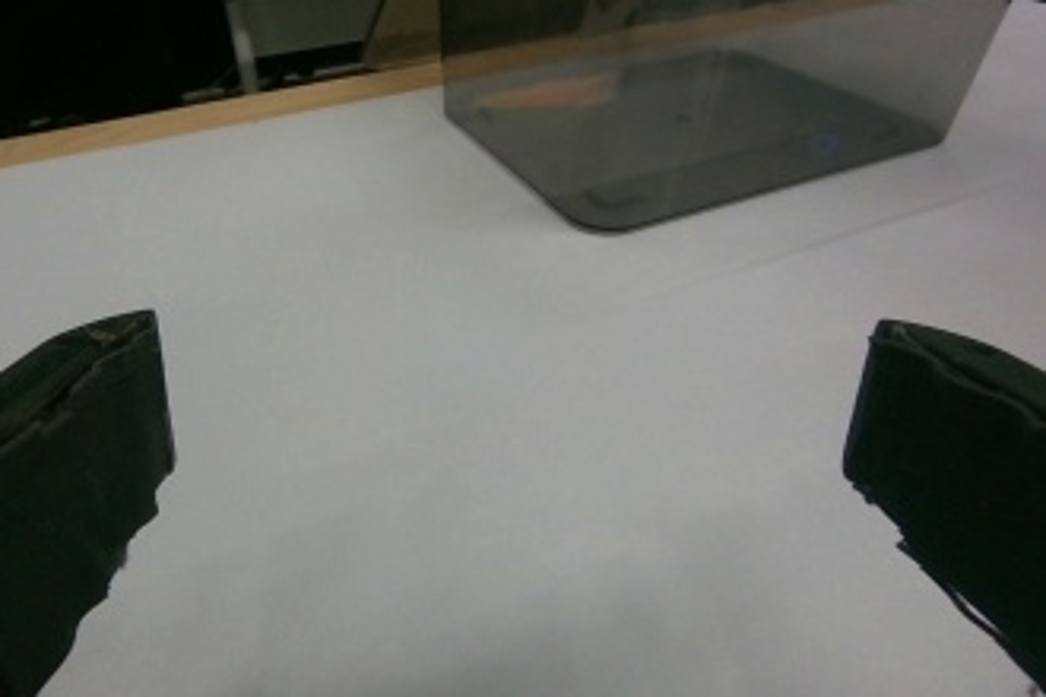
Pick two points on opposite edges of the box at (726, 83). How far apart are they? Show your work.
True size ≈ 25.5 cm
Endpoints: (445, 83), (968, 83)
Size in pixels = 968 − 445 = 523 px
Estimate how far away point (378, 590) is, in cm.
17.1
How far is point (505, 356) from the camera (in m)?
0.237
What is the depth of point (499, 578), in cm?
17.3
